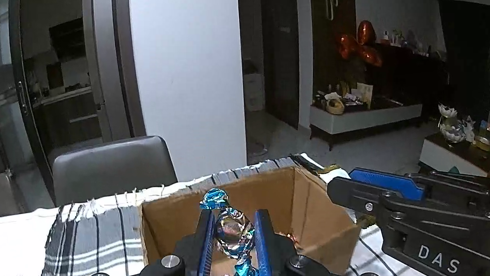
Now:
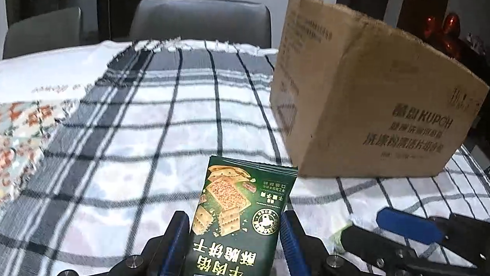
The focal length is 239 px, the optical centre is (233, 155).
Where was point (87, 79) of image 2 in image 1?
[33, 267]
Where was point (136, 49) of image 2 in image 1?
[62, 220]
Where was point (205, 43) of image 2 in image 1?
[116, 199]
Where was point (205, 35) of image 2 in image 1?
[116, 184]
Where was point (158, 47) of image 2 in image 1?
[79, 215]
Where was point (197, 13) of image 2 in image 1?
[102, 164]
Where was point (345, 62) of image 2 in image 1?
out of view
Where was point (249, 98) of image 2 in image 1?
hidden
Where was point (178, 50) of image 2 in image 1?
[94, 216]
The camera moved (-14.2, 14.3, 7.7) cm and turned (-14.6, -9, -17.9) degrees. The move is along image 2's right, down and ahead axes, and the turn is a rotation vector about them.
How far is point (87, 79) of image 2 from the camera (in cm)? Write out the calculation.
Match in image 1: (33, 267)
Lens distortion: too large to triangulate
Depth by eye: about 34.4 cm
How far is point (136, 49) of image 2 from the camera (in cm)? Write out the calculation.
Match in image 1: (62, 220)
Lens distortion: too large to triangulate
Depth by eye: about 46.4 cm
